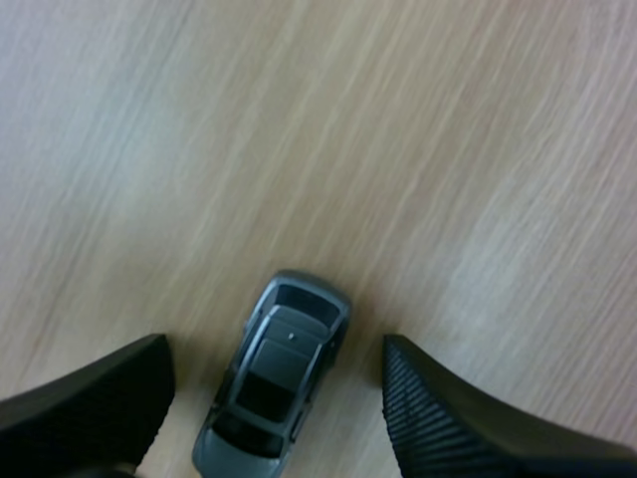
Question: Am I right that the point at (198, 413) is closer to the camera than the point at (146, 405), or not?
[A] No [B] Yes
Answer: [A] No

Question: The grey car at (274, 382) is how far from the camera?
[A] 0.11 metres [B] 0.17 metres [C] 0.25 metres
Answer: [A] 0.11 metres

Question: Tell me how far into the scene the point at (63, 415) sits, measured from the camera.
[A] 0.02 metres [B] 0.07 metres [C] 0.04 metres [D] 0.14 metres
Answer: [B] 0.07 metres

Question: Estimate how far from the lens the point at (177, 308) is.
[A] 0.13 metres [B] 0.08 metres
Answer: [A] 0.13 metres

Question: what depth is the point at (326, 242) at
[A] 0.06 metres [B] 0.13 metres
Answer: [B] 0.13 metres

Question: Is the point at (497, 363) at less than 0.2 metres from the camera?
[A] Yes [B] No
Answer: [A] Yes

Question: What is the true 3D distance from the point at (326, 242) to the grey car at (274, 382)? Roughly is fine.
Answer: 0.05 metres

